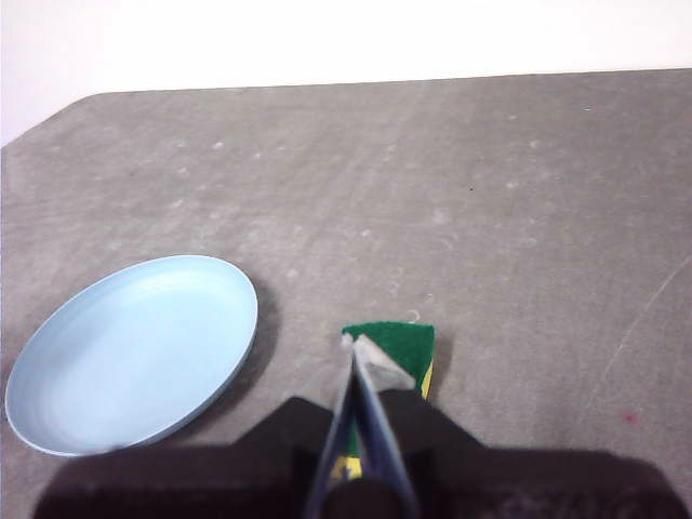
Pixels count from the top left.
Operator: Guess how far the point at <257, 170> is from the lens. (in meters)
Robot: 0.615
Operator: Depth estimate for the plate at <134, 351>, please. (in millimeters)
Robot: 409
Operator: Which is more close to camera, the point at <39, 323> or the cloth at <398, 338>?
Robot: cloth at <398, 338>
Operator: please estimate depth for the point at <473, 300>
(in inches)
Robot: 15.4
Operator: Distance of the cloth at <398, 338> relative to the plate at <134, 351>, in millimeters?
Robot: 228
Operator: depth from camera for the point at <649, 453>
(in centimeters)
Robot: 28.3
